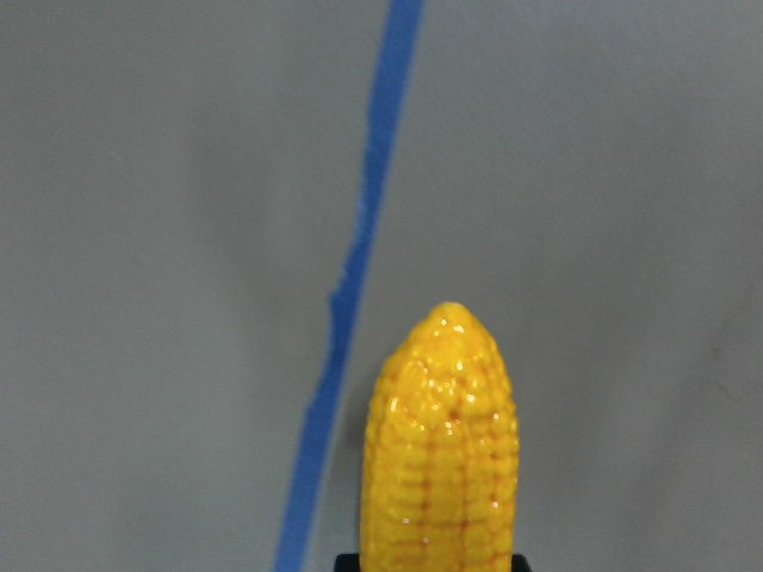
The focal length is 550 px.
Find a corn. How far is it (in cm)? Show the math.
Position in the image: (441, 461)
Endpoints: (365, 435), (517, 441)
Span in pixels = √((517 - 365)² + (441 - 435)²) = 152 px
True span ≈ 4.0 cm
Distance = focal length × true span / span in pixels = 550 × 4.0 / 152 = 14.5 cm
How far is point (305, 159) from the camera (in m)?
0.17
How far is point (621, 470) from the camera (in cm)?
18.6
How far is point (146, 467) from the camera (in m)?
0.19
